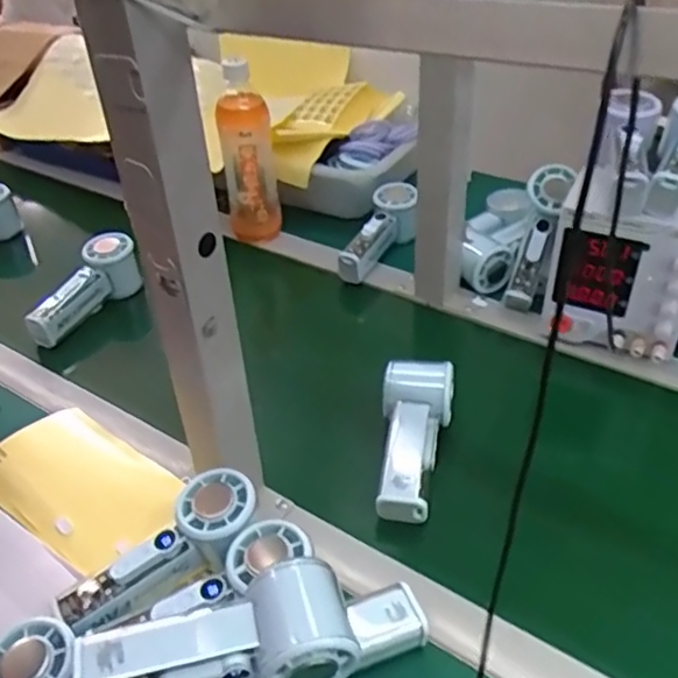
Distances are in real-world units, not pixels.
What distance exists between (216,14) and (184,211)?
103mm

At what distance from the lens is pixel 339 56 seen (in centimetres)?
108.3

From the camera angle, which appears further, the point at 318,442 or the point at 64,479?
the point at 318,442

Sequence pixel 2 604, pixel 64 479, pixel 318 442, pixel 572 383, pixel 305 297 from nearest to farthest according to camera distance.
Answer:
pixel 2 604, pixel 64 479, pixel 572 383, pixel 305 297, pixel 318 442

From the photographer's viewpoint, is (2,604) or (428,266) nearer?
(2,604)

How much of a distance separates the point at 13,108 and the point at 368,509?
925 millimetres

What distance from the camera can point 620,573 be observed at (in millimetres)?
800

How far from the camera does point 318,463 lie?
1251 millimetres

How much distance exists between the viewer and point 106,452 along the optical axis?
59.3 centimetres

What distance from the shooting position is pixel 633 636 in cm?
79.6

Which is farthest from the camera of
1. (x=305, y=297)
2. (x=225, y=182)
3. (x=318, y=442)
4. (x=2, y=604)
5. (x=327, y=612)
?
(x=318, y=442)

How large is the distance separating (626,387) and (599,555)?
207mm

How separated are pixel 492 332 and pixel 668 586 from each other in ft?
1.14

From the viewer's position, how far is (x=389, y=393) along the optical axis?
1.991 feet

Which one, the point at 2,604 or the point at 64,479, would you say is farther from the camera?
the point at 64,479

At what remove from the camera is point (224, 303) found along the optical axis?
0.45m

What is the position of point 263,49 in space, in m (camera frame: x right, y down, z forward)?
(-0.109, -0.419, 1.007)

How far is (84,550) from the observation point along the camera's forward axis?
1.783 feet

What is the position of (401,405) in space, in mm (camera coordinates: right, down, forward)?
(54, 58, 603)

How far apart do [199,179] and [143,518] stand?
30.2cm

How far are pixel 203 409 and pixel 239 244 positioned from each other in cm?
47.2

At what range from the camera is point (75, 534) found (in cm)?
54.7

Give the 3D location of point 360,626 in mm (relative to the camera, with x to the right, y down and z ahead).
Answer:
(14, 180, 436)
